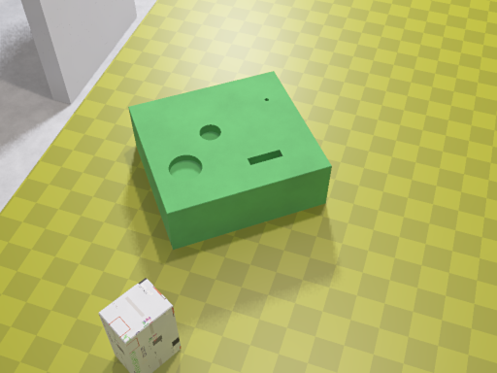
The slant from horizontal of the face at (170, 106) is 0°.
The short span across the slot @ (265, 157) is 1.0 centimeters.
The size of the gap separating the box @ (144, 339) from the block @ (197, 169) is 8.4 centimeters.
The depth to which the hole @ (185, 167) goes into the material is 0.8 centimeters.
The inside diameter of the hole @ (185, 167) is 3.5 centimeters.
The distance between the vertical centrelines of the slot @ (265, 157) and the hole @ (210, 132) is 6.9 centimeters.
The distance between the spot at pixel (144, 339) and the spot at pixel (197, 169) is 20.0 centimeters.
